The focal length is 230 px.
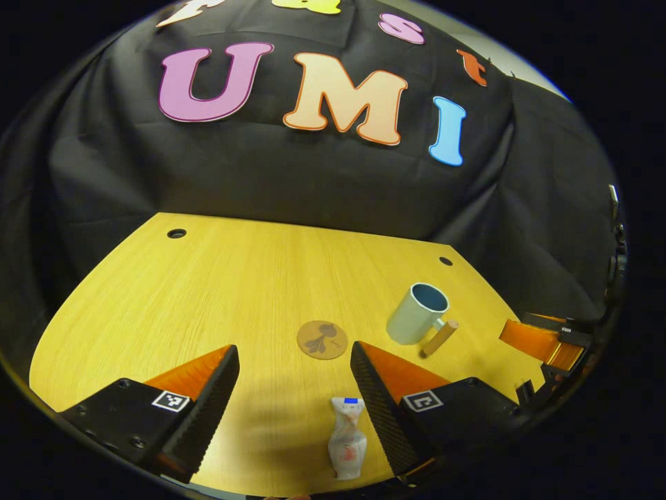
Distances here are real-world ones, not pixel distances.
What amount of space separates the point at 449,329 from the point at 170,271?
0.49 meters

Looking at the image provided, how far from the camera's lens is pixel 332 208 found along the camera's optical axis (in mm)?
649

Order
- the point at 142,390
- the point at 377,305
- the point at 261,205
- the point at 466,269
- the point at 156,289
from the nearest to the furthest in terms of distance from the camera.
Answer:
the point at 142,390, the point at 156,289, the point at 377,305, the point at 261,205, the point at 466,269

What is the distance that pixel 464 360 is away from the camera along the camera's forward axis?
313 mm

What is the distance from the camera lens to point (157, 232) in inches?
17.24

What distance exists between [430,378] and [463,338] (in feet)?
1.23

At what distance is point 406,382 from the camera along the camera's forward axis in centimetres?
9.0

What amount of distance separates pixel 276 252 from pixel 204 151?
0.36m

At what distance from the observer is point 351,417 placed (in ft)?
0.63

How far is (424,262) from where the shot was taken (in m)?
0.65

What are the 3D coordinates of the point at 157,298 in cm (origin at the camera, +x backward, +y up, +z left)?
(-27.7, -9.2, 28.8)

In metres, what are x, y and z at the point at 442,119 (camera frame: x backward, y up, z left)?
(-0.516, 0.453, -0.364)

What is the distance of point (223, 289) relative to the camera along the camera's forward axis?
354 mm

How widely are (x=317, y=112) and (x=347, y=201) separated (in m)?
0.30

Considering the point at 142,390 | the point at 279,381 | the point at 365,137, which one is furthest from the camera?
the point at 365,137

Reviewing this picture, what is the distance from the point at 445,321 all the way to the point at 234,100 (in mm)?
753

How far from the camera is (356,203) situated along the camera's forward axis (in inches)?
25.72

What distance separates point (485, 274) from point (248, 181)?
973 mm

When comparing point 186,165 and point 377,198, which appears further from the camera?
point 377,198

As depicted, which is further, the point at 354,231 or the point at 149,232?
the point at 354,231

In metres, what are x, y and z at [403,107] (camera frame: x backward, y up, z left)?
(-0.483, 0.452, -0.220)

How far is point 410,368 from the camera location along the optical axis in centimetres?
10.5

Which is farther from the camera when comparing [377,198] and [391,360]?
[377,198]
